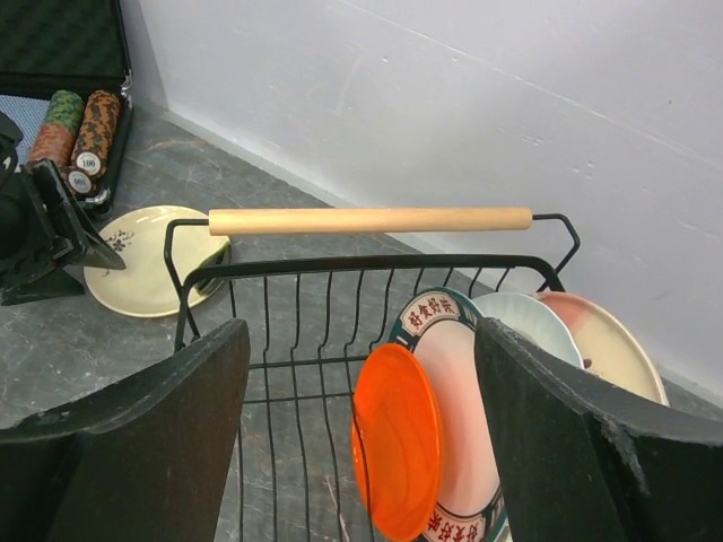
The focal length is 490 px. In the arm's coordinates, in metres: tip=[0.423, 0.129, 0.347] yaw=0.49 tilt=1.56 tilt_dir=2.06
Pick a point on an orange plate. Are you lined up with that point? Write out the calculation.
Orange plate: at (394, 400)
Spot straight below the gripper: (299, 538)
Gap right in the image ≈ 0.064 m
Gap up in the image ≈ 0.086 m
Image right, in the arm's axes = (cos(yaw), sin(yaw)) = (cos(0.49), sin(0.49)) = (0.882, 0.471)
Image up, in the arm's axes = (-sin(yaw), cos(yaw)) = (-0.471, 0.882)
Move = gap right × image right + gap up × image up = 0.064 × (0.882, 0.471) + 0.086 × (-0.471, 0.882) = (0.016, 0.106) m
Target = tip + move = (0.423, 0.129) + (0.016, 0.106) = (0.439, 0.235) m
Length of the move = √(0.016² + 0.106²) = 0.107 m
Lined up (within 0.02 m)? 0.107 ≥ 0.02, so no
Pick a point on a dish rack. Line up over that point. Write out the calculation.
Dish rack: at (290, 388)
Spot straight below the gripper: (299, 538)
Gap right in the image ≈ -0.020 m
Gap up in the image ≈ 0.131 m
Image right, in the arm's axes = (cos(yaw), sin(yaw)) = (cos(0.49), sin(0.49)) = (0.882, 0.471)
Image up, in the arm's axes = (-sin(yaw), cos(yaw)) = (-0.471, 0.882)
Move = gap right × image right + gap up × image up = -0.020 × (0.882, 0.471) + 0.131 × (-0.471, 0.882) = (-0.079, 0.106) m
Target = tip + move = (0.423, 0.129) + (-0.079, 0.106) = (0.344, 0.235) m
Length of the move = √((-0.079)² + 0.106²) = 0.132 m
Lined up to begin with (within 0.02 m)? 0.132 ≥ 0.02, so no
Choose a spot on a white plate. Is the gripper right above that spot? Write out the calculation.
White plate: at (134, 293)
Spot straight below the gripper: (299, 538)
Gap right in the image ≈ -0.192 m
Gap up in the image ≈ 0.222 m
Image right, in the arm's axes = (cos(yaw), sin(yaw)) = (cos(0.49), sin(0.49)) = (0.882, 0.471)
Image up, in the arm's axes = (-sin(yaw), cos(yaw)) = (-0.471, 0.882)
Move = gap right × image right + gap up × image up = -0.192 × (0.882, 0.471) + 0.222 × (-0.471, 0.882) = (-0.274, 0.105) m
Target = tip + move = (0.423, 0.129) + (-0.274, 0.105) = (0.149, 0.234) m
Length of the move = √((-0.274)² + 0.105²) = 0.293 m
Lined up (within 0.02 m)? 0.293 ≥ 0.02, so no
